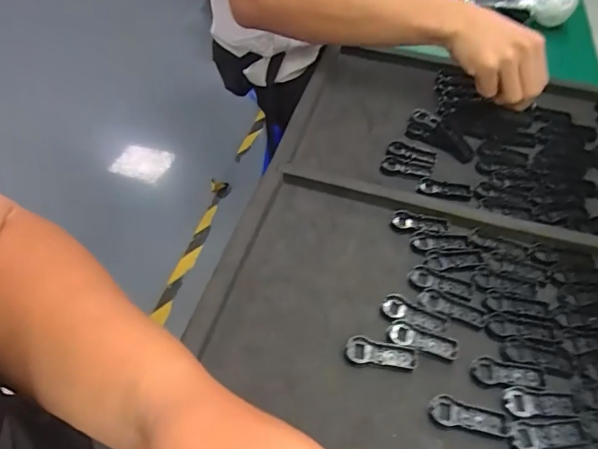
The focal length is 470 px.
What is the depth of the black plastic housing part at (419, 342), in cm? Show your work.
Endpoints: (387, 329), (458, 351)
True size: about 6.0 cm
Size in pixels = sqrt((458 - 387)^2 + (351 - 329)^2) = 74 px
Distance from the camera = focal length * true size / size in pixels = 470 * 6.0 / 74 = 38.1 cm
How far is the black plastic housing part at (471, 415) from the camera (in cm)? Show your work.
Endpoints: (428, 405), (508, 432)
True size: about 6.1 cm
Size in pixels = sqrt((508 - 428)^2 + (432 - 405)^2) = 84 px
Distance from the camera = focal length * true size / size in pixels = 470 * 6.1 / 84 = 34.1 cm
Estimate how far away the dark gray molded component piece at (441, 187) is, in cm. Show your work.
Endpoints: (418, 185), (473, 194)
True size: about 5.8 cm
Size in pixels = sqrt((473 - 418)^2 + (194 - 185)^2) = 56 px
Distance from the camera = focal length * true size / size in pixels = 470 * 5.8 / 56 = 48.7 cm
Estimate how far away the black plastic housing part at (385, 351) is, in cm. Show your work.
Endpoints: (344, 348), (417, 356)
True size: about 5.8 cm
Size in pixels = sqrt((417 - 344)^2 + (356 - 348)^2) = 73 px
Distance from the camera = focal length * true size / size in pixels = 470 * 5.8 / 73 = 37.3 cm
